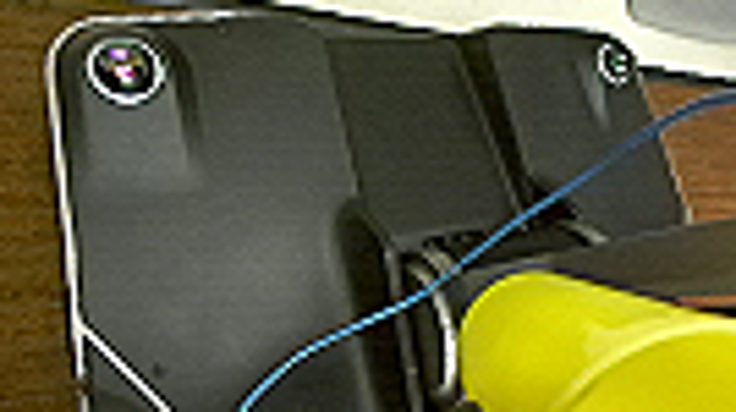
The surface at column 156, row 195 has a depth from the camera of 40.1 cm.
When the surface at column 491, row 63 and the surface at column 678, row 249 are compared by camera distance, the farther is the surface at column 491, row 63.
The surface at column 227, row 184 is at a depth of 41.9 cm.
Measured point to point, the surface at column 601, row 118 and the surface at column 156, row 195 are 49.1 cm apart.
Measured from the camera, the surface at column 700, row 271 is 19.3 cm away.
